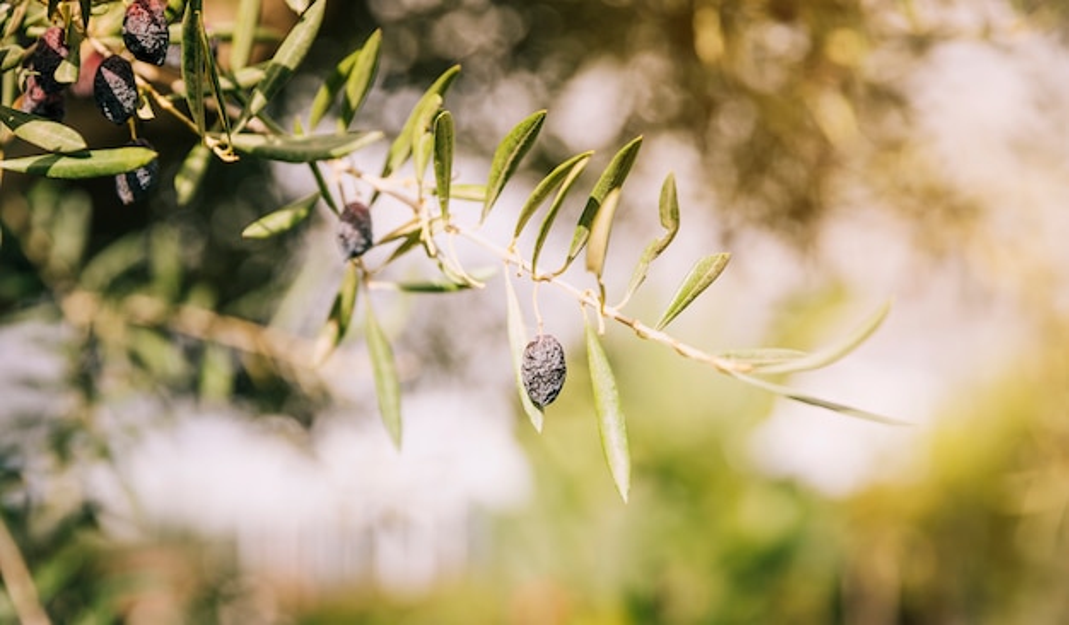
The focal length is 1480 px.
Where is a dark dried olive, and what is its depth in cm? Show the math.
Location: (543, 369)
Opposite edges: (542, 407), (543, 335)
Size in pixels = sqrt((543 - 542)^2 + (407 - 335)^2) = 72 px
Real size ≈ 1.9 cm
Distance from the camera = focal length * real size / size in pixels = 1480 * 1.9 / 72 = 39.1 cm
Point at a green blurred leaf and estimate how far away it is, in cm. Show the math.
Location: (608, 412)
Opposite edges: (588, 318), (625, 501)
Size in pixels = sqrt((625 - 588)^2 + (501 - 318)^2) = 187 px
Real size ≈ 5.0 cm
Distance from the camera = focal length * real size / size in pixels = 1480 * 5.0 / 187 = 39.6 cm
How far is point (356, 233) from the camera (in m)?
0.451
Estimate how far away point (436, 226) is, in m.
0.439
